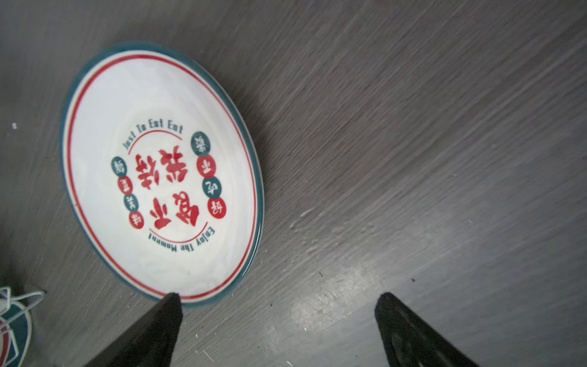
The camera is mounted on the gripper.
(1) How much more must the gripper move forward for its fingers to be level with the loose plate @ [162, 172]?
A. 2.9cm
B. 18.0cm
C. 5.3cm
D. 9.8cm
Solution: D
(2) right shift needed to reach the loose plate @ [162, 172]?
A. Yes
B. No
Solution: B
